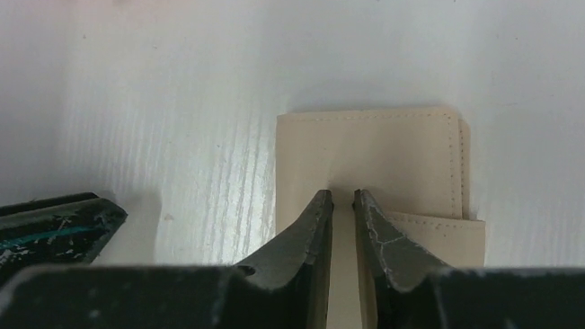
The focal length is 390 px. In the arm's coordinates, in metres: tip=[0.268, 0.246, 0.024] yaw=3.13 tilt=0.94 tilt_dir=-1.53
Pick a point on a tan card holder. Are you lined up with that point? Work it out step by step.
Tan card holder: at (372, 161)
Spot straight below the gripper: (343, 196)
Error right in the picture ≈ 0.012 m
Error up in the picture ≈ 0.014 m
Picture right, in the arm's axes = (cos(yaw), sin(yaw)) = (cos(3.13), sin(3.13)) = (-1.000, 0.012)
Picture up, in the arm's axes = (-sin(yaw), cos(yaw)) = (-0.012, -1.000)
Move = error right · picture right + error up · picture up = 0.012 · (-1.000, 0.012) + 0.014 · (-0.012, -1.000) = (-0.012, -0.014) m
Goal = tip + move = (0.268, 0.246) + (-0.012, -0.014) = (0.256, 0.232) m
Distance to move = √((-0.012)² + (-0.014)²) = 0.018 m
Lined up (within 0.02 m)? 0.018 < 0.02, so yes
